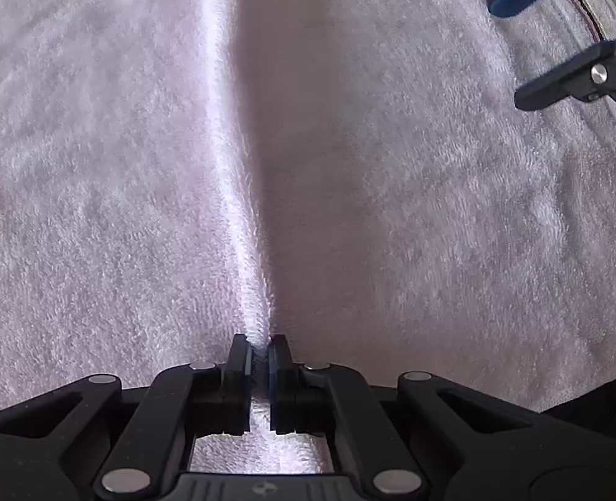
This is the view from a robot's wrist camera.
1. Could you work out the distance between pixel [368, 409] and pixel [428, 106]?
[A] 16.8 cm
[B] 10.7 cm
[A]
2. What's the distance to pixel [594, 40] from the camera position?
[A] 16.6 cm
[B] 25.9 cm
[B]
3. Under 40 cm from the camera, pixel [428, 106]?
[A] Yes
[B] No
[A]
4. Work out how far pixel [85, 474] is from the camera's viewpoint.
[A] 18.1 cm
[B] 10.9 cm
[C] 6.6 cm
[C]
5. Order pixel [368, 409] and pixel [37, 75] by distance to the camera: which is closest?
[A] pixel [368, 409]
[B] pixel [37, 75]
[A]
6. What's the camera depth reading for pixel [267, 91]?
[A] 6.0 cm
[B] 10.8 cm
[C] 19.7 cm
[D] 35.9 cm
[C]
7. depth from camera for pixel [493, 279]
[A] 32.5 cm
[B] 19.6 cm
[B]
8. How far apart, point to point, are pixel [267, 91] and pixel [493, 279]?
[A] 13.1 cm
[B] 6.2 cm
[A]
